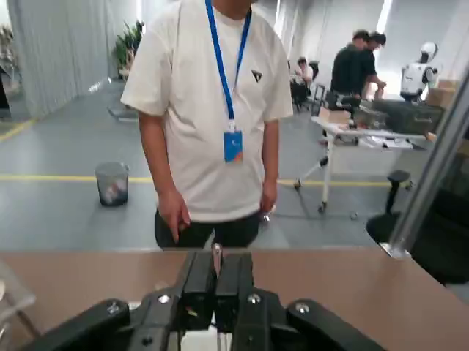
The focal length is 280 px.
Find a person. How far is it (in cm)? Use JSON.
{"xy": [212, 124], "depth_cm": 77.2}
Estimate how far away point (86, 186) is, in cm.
247.6
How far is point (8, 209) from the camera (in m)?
2.052
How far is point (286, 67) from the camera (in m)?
0.908
